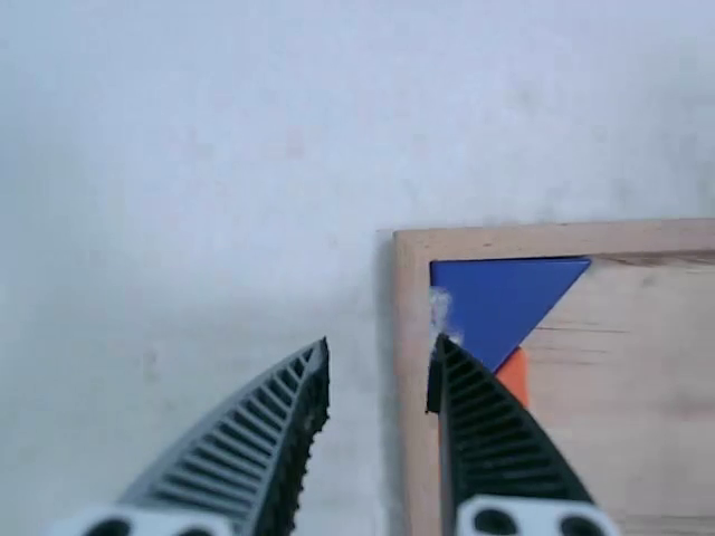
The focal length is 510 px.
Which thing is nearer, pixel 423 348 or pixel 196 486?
pixel 196 486

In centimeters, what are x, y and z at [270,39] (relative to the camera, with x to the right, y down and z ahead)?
(-2.2, -6.5, 14.9)

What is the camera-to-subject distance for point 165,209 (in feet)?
0.475

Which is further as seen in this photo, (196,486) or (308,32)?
(308,32)

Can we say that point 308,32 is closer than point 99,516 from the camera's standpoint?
No

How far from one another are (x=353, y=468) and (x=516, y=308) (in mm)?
62

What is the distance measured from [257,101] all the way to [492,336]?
0.093 metres

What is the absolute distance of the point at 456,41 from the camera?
14.9cm

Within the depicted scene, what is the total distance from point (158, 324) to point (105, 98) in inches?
2.63

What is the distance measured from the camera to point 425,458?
13.3 centimetres

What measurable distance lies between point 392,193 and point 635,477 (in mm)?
101

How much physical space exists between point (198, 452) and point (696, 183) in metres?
0.148

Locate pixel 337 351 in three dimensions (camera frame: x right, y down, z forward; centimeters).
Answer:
(-0.2, 2.5, 14.1)

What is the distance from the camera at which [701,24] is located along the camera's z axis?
148mm

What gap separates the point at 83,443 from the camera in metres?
0.140

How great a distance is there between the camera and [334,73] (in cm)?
14.8

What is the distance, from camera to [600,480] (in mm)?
137

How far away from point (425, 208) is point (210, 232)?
0.201 ft

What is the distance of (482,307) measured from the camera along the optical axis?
0.133 metres

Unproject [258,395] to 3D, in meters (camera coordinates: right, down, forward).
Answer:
(-0.018, 0.028, 0.107)

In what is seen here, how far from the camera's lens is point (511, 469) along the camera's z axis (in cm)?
8.9
